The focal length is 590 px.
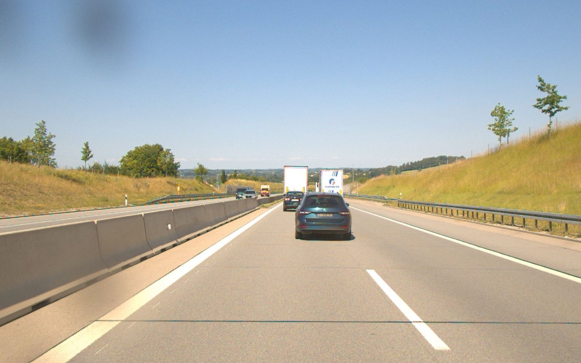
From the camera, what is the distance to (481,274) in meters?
11.1

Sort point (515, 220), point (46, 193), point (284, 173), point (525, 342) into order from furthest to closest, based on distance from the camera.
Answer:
point (284, 173), point (46, 193), point (515, 220), point (525, 342)

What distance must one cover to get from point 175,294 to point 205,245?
7896mm

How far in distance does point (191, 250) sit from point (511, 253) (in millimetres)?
8255

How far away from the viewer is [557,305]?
26.1 feet

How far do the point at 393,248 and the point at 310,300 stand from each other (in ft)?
26.0

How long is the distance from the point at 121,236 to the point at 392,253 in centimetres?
645

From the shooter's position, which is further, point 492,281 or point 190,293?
point 492,281

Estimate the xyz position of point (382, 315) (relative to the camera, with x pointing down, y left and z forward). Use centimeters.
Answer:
(160, -115, 740)

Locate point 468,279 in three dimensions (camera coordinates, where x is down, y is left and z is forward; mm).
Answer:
(1654, -3144, 10333)

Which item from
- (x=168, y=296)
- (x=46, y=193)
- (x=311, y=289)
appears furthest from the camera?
(x=46, y=193)

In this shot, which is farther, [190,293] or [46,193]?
[46,193]

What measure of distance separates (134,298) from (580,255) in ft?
36.7

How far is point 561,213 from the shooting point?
80.9ft

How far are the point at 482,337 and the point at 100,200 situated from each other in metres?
58.5

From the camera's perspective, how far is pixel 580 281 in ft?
33.7

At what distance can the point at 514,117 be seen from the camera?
54101 millimetres

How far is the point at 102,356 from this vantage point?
5.57 meters

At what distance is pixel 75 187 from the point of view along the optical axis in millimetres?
59675

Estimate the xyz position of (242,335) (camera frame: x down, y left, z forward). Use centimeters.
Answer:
(158, 52, 639)

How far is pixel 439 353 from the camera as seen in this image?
5653 millimetres

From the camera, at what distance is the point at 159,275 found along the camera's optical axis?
11.0 meters

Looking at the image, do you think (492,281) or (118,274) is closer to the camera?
(492,281)
